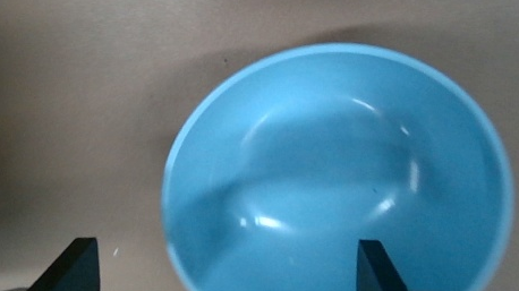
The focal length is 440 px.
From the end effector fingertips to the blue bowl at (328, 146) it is seventy-one millimetres.
